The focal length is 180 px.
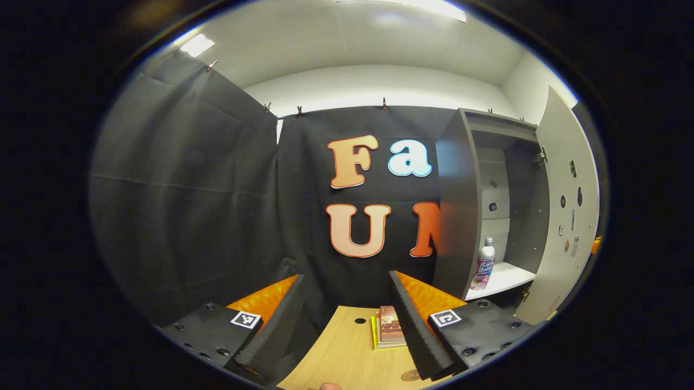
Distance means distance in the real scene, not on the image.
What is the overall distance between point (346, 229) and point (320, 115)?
0.929m

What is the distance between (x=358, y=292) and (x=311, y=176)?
842mm

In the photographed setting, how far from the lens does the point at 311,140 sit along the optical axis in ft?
3.545

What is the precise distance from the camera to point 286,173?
1.038 meters

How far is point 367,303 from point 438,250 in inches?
21.76

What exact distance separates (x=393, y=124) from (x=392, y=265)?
958 millimetres

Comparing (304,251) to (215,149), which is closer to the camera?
(215,149)

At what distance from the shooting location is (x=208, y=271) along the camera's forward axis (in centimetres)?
42.8

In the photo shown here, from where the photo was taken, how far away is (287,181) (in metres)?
1.024

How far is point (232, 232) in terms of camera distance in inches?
24.20

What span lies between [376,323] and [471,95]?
256.2 cm

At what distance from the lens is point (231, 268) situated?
1.807ft

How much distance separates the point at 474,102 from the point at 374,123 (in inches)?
57.25

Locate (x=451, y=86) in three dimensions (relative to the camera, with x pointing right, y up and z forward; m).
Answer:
(1.241, 1.470, 1.330)

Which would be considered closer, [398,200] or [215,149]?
[215,149]

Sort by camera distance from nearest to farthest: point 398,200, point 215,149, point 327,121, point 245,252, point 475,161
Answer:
point 475,161
point 215,149
point 245,252
point 398,200
point 327,121

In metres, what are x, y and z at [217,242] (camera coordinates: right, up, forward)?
(-0.502, -0.205, 0.520)

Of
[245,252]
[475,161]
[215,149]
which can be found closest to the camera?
[475,161]

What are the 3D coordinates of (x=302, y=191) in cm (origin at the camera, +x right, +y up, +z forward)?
(-26.2, 3.8, 102.9)

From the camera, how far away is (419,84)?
1.378 metres

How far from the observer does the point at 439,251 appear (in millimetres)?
658

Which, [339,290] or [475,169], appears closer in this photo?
[475,169]

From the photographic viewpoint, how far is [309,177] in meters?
1.035
